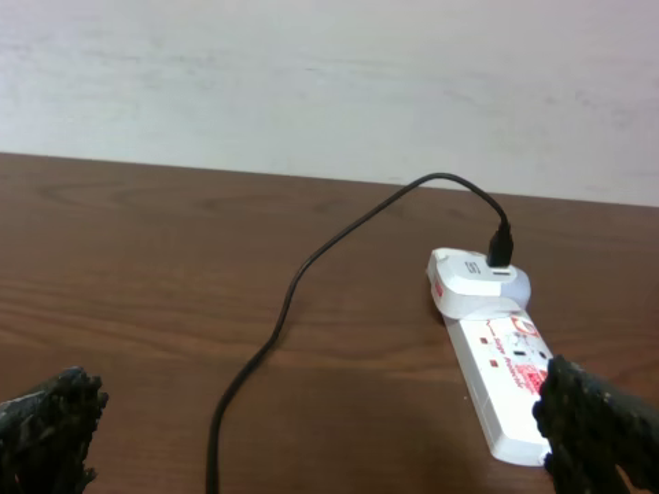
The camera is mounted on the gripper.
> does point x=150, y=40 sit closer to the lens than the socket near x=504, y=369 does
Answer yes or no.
No.
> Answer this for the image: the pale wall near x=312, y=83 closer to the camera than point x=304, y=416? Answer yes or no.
No.
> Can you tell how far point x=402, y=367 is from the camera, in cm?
32.9 centimetres.
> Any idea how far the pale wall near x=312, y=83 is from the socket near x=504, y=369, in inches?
16.0 inches.
